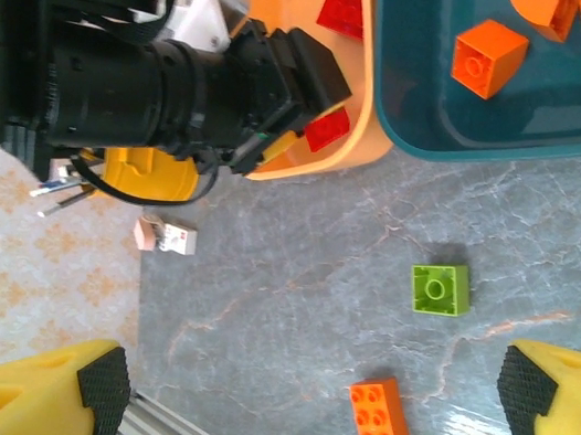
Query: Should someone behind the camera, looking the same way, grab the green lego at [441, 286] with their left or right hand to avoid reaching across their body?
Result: Right
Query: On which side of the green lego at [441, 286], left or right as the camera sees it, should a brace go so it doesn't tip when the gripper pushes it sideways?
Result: Right
